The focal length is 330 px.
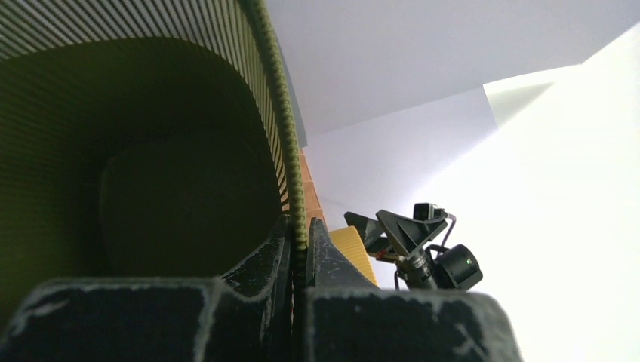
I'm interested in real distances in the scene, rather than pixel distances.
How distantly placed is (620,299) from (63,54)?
4.126ft

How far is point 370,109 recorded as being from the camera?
960mm

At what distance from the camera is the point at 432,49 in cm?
75.3

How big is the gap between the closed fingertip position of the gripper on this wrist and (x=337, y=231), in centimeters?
33.3

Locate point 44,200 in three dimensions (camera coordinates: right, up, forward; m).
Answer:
(-0.184, -0.012, 0.215)

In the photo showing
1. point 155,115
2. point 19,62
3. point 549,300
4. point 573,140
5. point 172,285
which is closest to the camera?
point 172,285

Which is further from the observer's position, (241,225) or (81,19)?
(241,225)

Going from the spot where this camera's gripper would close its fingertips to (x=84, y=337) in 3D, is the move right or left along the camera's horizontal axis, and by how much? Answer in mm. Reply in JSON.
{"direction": "left", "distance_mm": 16}

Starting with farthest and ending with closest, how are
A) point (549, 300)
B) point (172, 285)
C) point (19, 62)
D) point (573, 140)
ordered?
point (573, 140) > point (549, 300) > point (19, 62) > point (172, 285)

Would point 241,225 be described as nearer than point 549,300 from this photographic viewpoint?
Yes

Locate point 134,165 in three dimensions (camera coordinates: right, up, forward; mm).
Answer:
(-147, 14, 259)

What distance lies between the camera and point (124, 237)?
0.25 m

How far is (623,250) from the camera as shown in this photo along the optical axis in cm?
90.7

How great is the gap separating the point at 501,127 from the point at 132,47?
1.04m

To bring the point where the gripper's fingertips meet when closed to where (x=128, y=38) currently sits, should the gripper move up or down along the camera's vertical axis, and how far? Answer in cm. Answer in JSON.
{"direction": "up", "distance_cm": 10.2}

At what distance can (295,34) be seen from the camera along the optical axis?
1.946 feet

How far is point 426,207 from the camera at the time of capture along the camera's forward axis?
2.009 feet

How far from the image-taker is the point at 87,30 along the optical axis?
0.595 ft

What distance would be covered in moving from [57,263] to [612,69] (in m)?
1.41

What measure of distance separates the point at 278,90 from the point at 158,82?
14.6cm

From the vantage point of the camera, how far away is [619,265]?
35.42 inches

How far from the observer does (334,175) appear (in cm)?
97.3

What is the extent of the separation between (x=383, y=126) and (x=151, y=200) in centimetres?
83.8

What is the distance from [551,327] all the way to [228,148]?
1.01 metres

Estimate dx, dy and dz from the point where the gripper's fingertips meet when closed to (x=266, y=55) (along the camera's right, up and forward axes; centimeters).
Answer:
(-1.3, 6.2, -3.5)

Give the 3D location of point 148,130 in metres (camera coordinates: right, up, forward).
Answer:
(-0.134, 0.041, 0.255)

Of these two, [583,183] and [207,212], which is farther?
[583,183]
